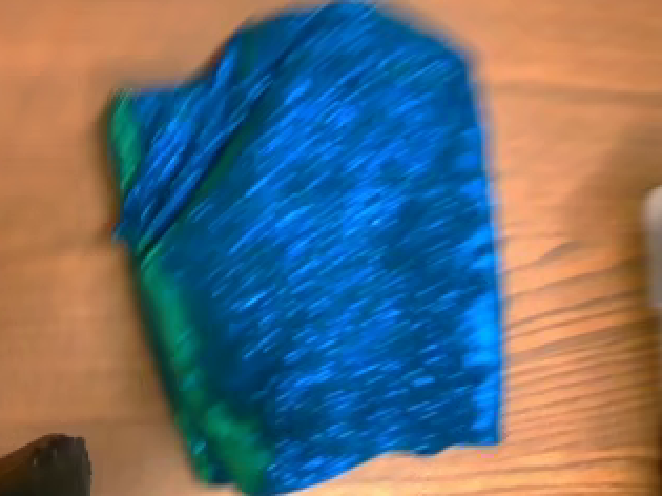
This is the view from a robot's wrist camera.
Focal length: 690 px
* **camera range to the point at (385, 246):** 28.9 centimetres
* **camera range to the point at (345, 484):** 34.3 centimetres
* **camera range to the point at (59, 219):** 32.6 centimetres
* **camera range to the point at (415, 482):** 35.0 centimetres
* **camera range to the point at (114, 307):** 32.8 centimetres
* **camera range to the point at (217, 391):** 27.5 centimetres
* **est. distance the point at (40, 354) to the point at (217, 391):** 9.7 centimetres
